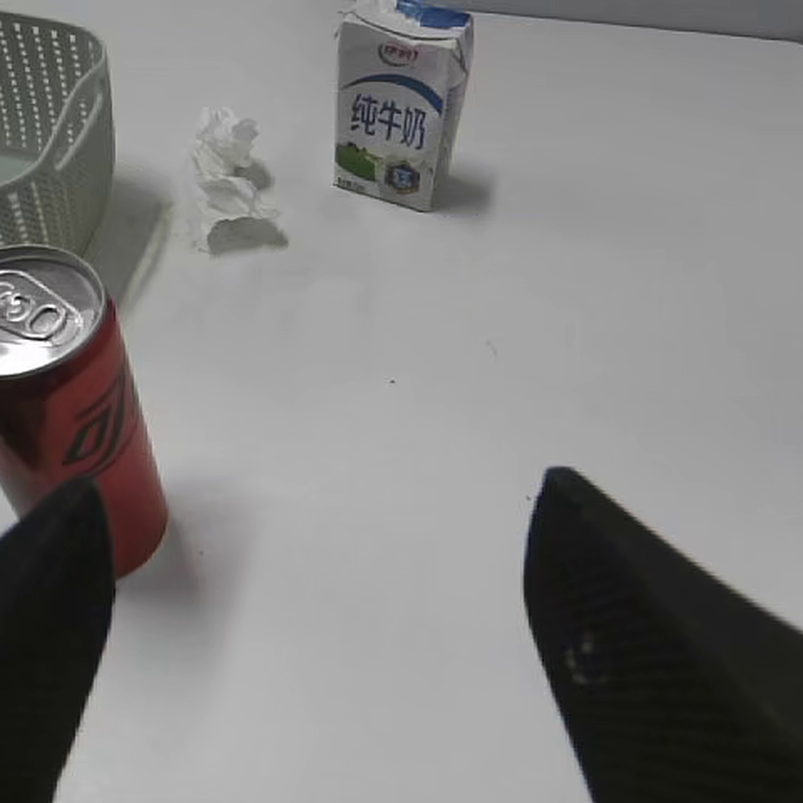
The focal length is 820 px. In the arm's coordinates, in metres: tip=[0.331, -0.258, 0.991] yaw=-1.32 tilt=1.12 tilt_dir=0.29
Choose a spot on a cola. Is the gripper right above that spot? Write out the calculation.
Cola: at (47, 404)
Where the gripper would land: below the image
Error right in the image ≈ -0.087 m
Error up in the image ≈ 0.093 m
Image right, in the arm's axes = (cos(yaw), sin(yaw)) = (cos(-1.32), sin(-1.32)) = (0.248, -0.969)
Image up, in the arm's axes = (-sin(yaw), cos(yaw)) = (0.969, 0.248)
Move = error right × image right + error up × image up = -0.087 × (0.248, -0.969) + 0.093 × (0.969, 0.248) = (0.069, 0.107) m
New position = tip + move = (0.331, -0.258) + (0.069, 0.107) = (0.400, -0.151) m
Length of the move = √(0.069² + 0.107²) = 0.127 m
Lined up (within 0.02 m)? 0.127 ≥ 0.02, so no
